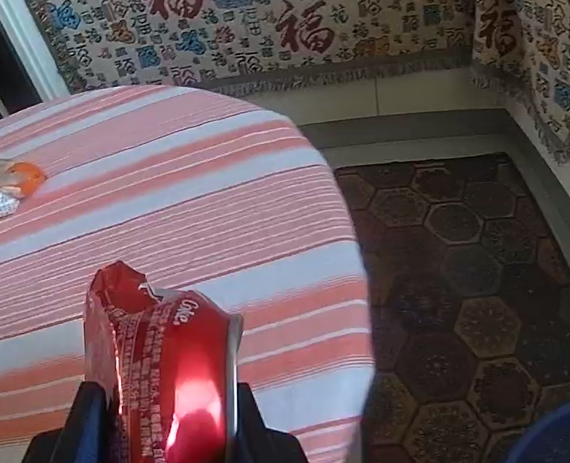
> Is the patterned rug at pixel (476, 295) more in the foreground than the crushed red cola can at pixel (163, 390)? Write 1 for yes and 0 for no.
0
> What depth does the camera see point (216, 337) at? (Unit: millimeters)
~100 mm.
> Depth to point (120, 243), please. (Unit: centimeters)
~28.4 cm.
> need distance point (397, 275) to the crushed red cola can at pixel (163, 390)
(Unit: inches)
~29.2 in.
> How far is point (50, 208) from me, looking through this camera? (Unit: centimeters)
~33.0 cm.
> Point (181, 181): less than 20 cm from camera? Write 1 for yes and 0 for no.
0
